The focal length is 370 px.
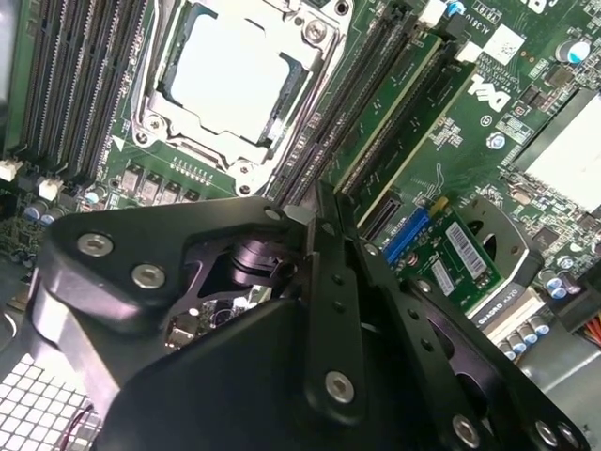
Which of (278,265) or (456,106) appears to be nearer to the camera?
(278,265)

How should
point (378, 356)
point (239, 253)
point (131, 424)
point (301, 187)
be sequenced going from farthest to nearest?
1. point (301, 187)
2. point (239, 253)
3. point (378, 356)
4. point (131, 424)

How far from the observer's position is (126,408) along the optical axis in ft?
0.170

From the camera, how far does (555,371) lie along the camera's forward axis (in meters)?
0.219

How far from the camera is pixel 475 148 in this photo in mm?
177

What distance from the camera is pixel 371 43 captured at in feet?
0.509

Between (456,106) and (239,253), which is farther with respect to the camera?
(456,106)

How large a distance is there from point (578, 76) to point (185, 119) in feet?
0.571

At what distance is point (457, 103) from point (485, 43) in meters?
0.026

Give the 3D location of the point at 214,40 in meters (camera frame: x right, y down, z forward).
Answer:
(-0.035, -0.075, 0.152)

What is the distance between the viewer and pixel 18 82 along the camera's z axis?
6.70 inches

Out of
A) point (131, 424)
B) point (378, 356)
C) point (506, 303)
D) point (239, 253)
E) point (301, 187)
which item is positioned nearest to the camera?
point (131, 424)

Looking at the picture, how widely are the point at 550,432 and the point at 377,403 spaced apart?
0.042m

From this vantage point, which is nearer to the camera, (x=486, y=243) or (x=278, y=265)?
(x=278, y=265)

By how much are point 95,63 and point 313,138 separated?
10.3 cm

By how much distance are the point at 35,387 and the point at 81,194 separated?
0.320 feet

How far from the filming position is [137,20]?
0.155 m

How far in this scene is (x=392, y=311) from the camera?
9.4 cm

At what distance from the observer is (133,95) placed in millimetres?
171

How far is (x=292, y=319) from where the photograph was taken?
83 millimetres

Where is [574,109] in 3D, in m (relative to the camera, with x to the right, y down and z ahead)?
(0.119, -0.049, 0.159)

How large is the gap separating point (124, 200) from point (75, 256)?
14.5cm

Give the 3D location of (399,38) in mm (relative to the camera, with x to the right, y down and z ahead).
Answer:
(42, -76, 153)
